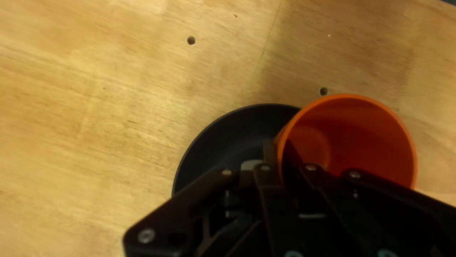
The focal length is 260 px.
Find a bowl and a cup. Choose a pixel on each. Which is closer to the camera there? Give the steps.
Bowl: pixel (224, 146), depth ≈ 24.1 cm
Cup: pixel (359, 128), depth ≈ 18.2 cm
Depths: 18.2 < 24.1
Closer: cup
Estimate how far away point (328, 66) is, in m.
0.302
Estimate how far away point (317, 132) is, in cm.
22.3
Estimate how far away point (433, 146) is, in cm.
30.6
